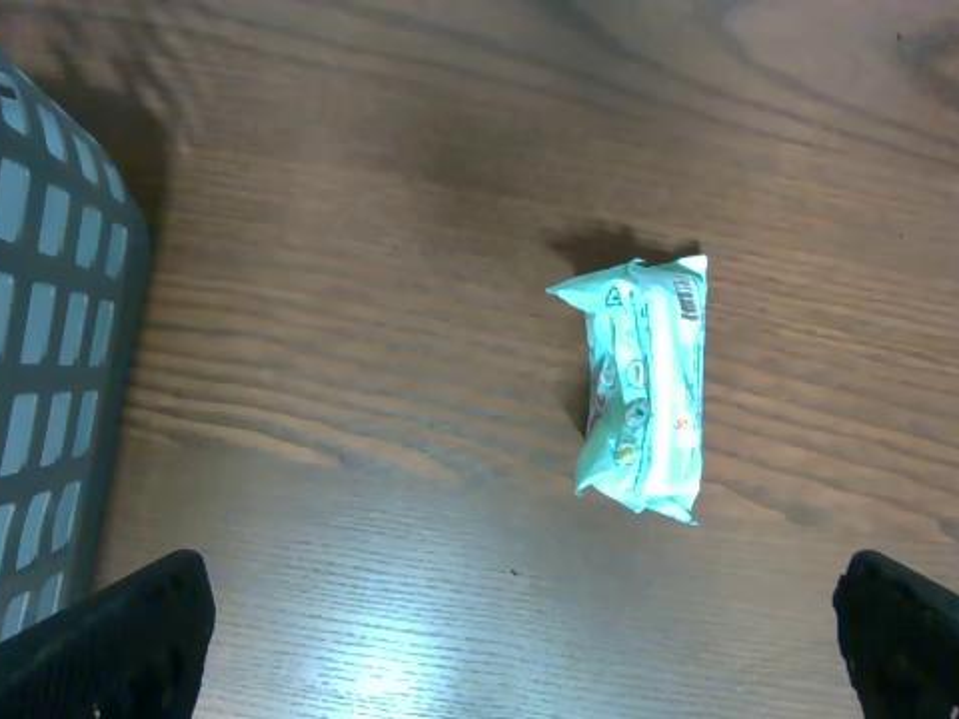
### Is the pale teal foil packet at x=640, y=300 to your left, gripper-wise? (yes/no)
no

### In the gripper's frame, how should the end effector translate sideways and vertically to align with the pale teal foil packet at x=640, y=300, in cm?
right 5.3 centimetres; down 2.9 centimetres

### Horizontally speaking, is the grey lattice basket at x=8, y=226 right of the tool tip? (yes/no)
no

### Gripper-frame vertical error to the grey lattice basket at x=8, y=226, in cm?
up 2.5 centimetres

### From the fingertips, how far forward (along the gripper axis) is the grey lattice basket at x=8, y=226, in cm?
11.5 centimetres

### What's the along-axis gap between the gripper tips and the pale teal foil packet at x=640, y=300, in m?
0.195 metres

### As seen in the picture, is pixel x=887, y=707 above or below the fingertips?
below

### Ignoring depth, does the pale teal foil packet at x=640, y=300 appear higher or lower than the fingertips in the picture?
higher

